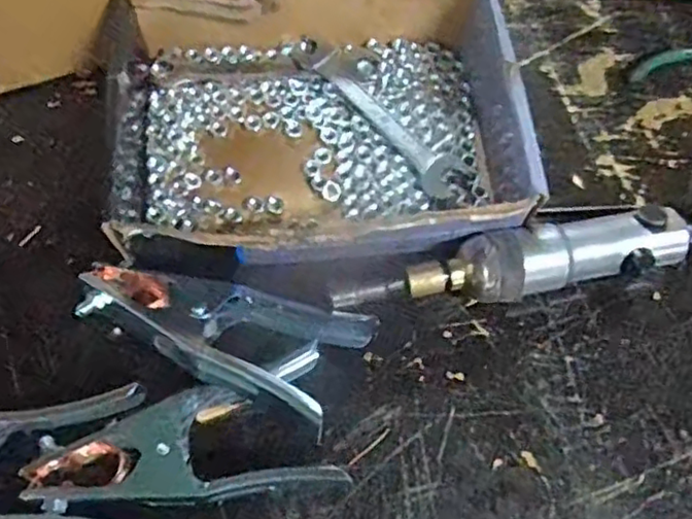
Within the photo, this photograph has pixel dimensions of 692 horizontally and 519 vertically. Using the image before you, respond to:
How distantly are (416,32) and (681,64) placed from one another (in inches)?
8.00

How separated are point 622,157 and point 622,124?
0.093 feet

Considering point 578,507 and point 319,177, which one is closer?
point 578,507

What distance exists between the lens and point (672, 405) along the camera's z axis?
39.7cm

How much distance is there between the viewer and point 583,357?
0.405 m

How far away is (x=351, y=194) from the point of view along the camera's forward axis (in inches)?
17.15

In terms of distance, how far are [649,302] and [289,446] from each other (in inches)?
9.55

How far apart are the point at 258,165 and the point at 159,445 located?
0.624ft

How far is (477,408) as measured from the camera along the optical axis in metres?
0.389

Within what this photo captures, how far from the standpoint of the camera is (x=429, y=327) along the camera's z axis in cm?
40.9

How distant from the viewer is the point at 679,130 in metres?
0.482

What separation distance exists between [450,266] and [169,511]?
0.207m

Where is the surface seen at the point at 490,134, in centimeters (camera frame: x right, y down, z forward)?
(10.2, -8.8, 46.6)

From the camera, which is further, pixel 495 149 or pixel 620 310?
pixel 495 149

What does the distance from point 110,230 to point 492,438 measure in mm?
243

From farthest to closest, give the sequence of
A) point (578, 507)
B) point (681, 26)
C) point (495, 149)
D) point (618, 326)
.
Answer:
1. point (681, 26)
2. point (495, 149)
3. point (618, 326)
4. point (578, 507)

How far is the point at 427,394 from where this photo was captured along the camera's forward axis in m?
0.391

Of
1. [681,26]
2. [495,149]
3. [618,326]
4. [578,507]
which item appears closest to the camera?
[578,507]

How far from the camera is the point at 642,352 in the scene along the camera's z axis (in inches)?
16.08

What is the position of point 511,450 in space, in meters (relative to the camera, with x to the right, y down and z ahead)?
(0.094, 0.109, 0.380)

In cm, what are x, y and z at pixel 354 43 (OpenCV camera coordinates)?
(0.6, -15.6, 47.9)

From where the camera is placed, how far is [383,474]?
1.218ft

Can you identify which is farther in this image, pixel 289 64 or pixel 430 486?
pixel 289 64
